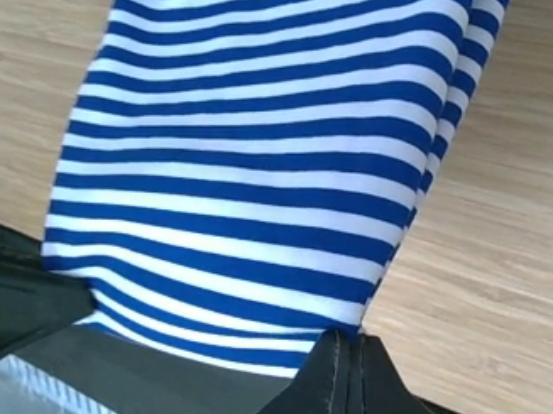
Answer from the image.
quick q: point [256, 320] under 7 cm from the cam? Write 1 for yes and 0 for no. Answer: 0
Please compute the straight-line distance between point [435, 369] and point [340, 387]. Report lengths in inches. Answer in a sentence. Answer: Going straight from point [435, 369] to point [340, 387] covers 7.9 in.
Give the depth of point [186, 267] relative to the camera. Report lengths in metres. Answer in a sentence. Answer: From where the picture was taken, point [186, 267] is about 0.186 m away.
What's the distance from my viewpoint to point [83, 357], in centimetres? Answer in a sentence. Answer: The estimated depth of point [83, 357] from the camera is 45.3 cm.
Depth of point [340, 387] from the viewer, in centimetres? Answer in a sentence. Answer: Point [340, 387] appears at a camera distance of 10.1 cm.
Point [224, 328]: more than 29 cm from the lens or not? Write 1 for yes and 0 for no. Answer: 0
